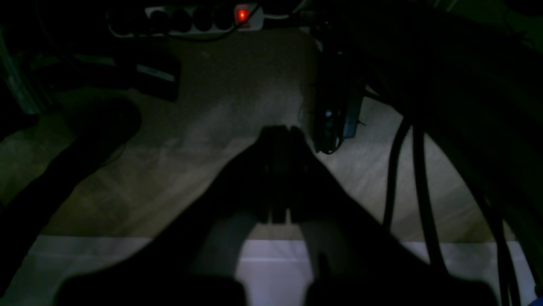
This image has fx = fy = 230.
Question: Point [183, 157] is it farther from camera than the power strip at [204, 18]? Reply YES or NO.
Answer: YES

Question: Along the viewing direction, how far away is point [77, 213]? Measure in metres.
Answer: 1.021 metres.

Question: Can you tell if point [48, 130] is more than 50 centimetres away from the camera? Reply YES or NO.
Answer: YES

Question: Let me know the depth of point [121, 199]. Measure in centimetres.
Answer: I'd say 94.2 centimetres.

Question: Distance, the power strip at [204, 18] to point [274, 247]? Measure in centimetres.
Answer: Estimated: 88.0 centimetres.

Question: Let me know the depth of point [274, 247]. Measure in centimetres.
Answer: Maybe 100.0 centimetres.

